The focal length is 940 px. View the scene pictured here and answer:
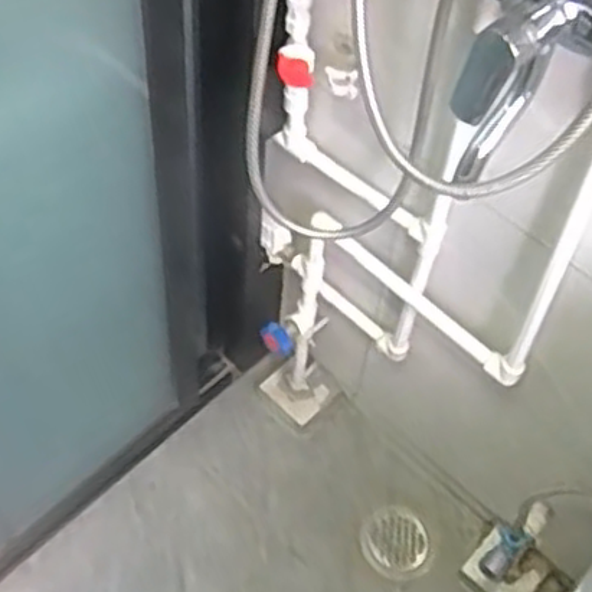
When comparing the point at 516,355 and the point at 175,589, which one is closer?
the point at 516,355

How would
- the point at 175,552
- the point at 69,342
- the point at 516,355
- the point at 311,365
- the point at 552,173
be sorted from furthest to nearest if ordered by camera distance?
1. the point at 311,365
2. the point at 175,552
3. the point at 69,342
4. the point at 516,355
5. the point at 552,173

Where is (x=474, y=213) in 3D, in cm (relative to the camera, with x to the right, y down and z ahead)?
(20.5, -9.5, 107.1)

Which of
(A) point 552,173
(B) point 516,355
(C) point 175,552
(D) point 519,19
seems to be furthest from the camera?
(C) point 175,552

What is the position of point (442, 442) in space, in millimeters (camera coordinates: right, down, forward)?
(240, 237, 1551)

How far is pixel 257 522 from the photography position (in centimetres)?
144.8

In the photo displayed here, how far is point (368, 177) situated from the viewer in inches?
45.56

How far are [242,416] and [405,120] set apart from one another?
70.3 centimetres

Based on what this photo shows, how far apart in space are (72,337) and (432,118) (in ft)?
2.001

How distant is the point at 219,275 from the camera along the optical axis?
143.0 cm

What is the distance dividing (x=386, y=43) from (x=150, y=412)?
76.3 cm

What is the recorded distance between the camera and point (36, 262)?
116.9 cm

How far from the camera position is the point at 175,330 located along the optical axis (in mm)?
1449

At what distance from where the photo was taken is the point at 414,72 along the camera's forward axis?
1.013m

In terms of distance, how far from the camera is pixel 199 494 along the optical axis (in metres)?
1.495

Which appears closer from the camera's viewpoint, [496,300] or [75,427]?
[496,300]

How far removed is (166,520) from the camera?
1470mm

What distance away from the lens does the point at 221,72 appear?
3.777 ft

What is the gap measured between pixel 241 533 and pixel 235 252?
42.2 centimetres

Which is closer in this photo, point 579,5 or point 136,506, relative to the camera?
point 579,5

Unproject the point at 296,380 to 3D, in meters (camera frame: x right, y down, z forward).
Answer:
(0.000, 0.140, 1.591)

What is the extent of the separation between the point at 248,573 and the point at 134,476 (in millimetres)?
242
